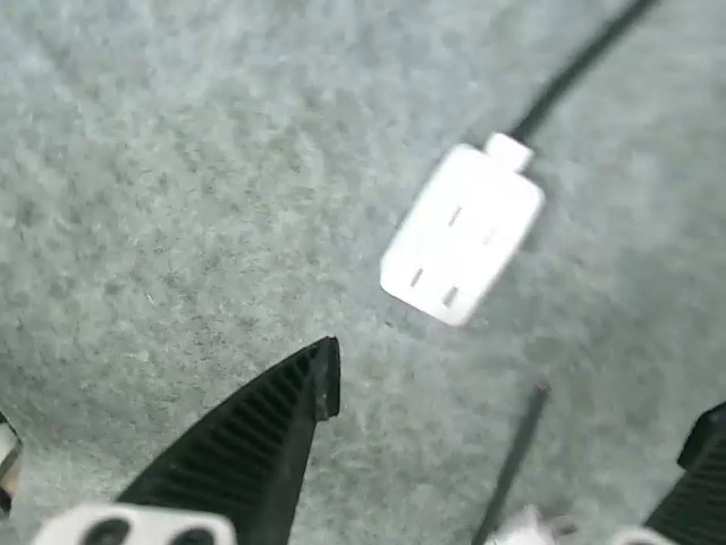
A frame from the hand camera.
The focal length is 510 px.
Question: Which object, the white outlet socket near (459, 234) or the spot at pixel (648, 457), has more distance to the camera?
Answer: The spot at pixel (648, 457).

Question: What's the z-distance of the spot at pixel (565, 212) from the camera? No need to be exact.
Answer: About 167 millimeters.

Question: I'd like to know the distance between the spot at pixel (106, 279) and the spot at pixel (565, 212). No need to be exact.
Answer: About 167 millimeters.

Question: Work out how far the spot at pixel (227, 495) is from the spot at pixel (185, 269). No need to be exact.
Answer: About 121 millimeters.

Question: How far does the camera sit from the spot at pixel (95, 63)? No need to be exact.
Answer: About 158 millimeters.

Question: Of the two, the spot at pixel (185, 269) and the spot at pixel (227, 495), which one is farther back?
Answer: The spot at pixel (185, 269).

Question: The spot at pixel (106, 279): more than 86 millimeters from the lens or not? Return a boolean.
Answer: True

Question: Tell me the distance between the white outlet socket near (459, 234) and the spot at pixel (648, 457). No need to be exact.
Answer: About 134 millimeters.

